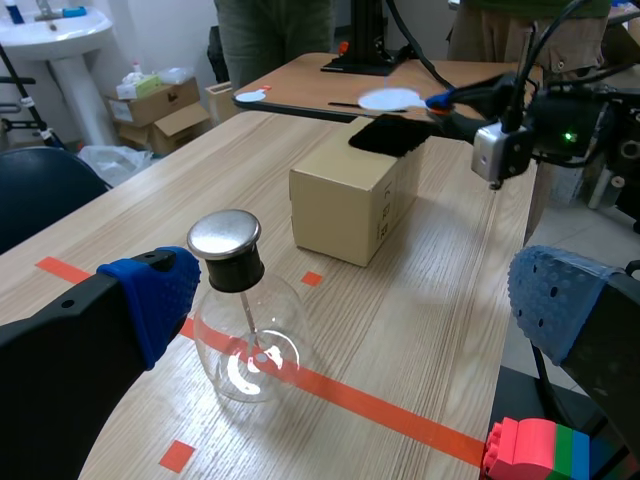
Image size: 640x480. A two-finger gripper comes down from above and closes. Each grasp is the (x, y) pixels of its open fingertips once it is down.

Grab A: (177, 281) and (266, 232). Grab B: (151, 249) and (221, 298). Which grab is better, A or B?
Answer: A

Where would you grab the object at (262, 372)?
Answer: [[189, 294], [281, 245]]

